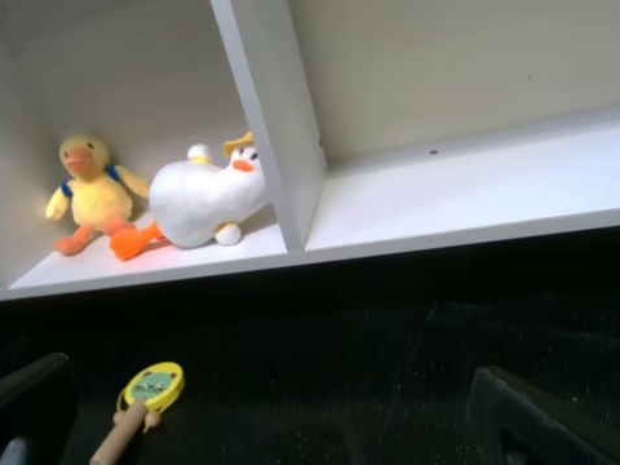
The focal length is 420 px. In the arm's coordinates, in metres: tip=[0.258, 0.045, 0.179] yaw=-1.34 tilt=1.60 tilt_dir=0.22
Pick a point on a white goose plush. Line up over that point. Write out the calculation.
White goose plush: pixel (204, 195)
Going straight down, the gripper lands: below the image
Offset right in the image ≈ -0.079 m
Offset up in the image ≈ 0.253 m
Image right, in the arm's axes = (cos(yaw), sin(yaw)) = (cos(-1.34), sin(-1.34)) = (0.229, -0.973)
Image up, in the arm's axes = (-sin(yaw), cos(yaw)) = (0.973, 0.229)
Move = offset right · image right + offset up · image up = -0.079 · (0.229, -0.973) + 0.253 · (0.973, 0.229) = (0.228, 0.135) m
Target = tip + move = (0.258, 0.045) + (0.228, 0.135) = (0.486, 0.180) m
Length of the move = √(0.228² + 0.135²) = 0.265 m
Lined up before moving (within 0.02 m)? 0.265 ≥ 0.02, so no
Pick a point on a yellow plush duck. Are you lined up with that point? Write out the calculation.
Yellow plush duck: pixel (97, 199)
Going straight down, the gripper lands: below the image
Offset right in the image ≈ -0.224 m
Offset up in the image ≈ 0.350 m
Image right, in the arm's axes = (cos(yaw), sin(yaw)) = (cos(-1.34), sin(-1.34)) = (0.229, -0.973)
Image up, in the arm's axes = (-sin(yaw), cos(yaw)) = (0.973, 0.229)
Move = offset right · image right + offset up · image up = -0.224 · (0.229, -0.973) + 0.350 · (0.973, 0.229) = (0.289, 0.298) m
Target = tip + move = (0.258, 0.045) + (0.289, 0.298) = (0.547, 0.343) m
Length of the move = √(0.289² + 0.298²) = 0.415 m
Lined up (within 0.02 m)? 0.415 ≥ 0.02, so no
